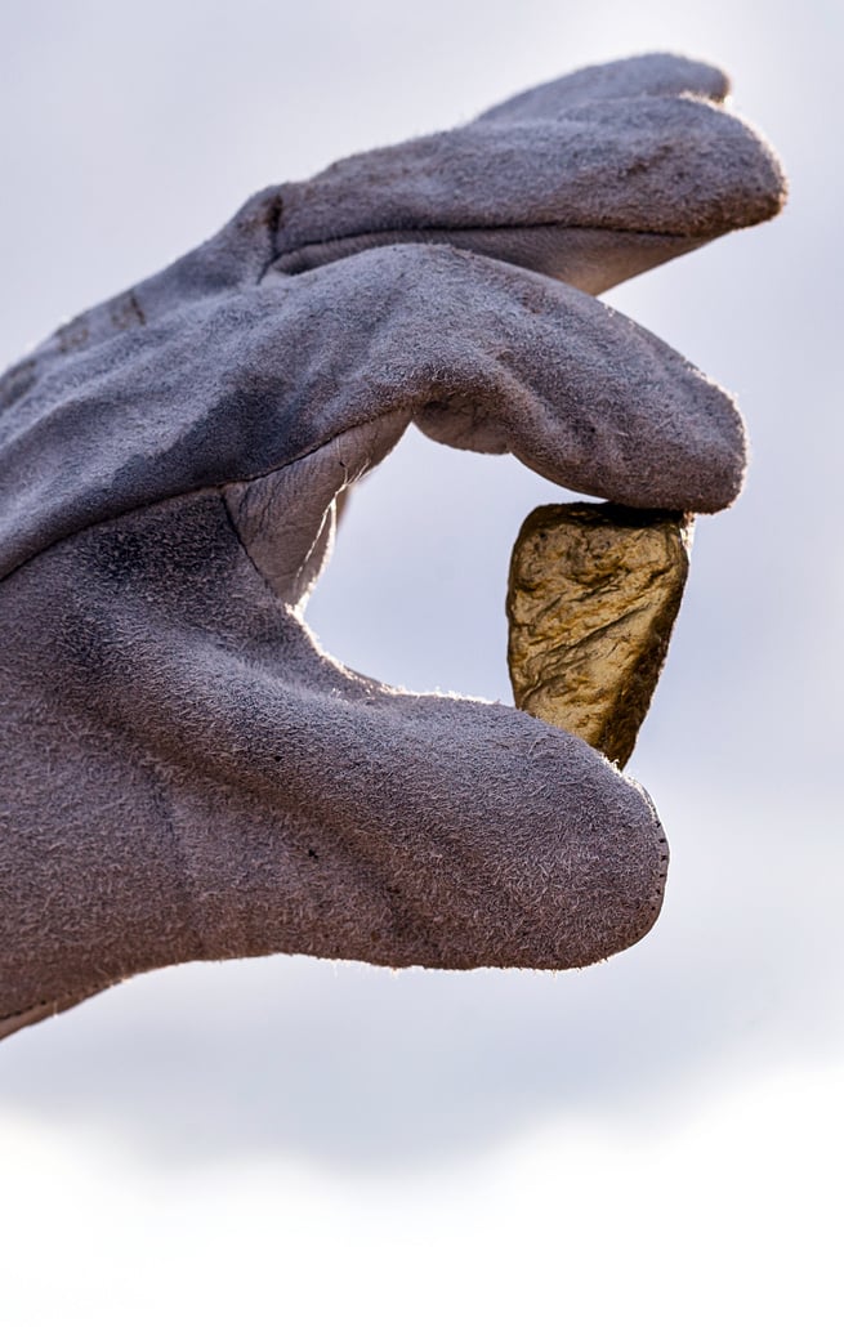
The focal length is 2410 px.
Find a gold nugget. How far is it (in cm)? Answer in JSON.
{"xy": [594, 615], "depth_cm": 37.1}
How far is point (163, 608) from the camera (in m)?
0.358
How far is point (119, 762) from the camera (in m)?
0.358
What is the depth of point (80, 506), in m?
0.360
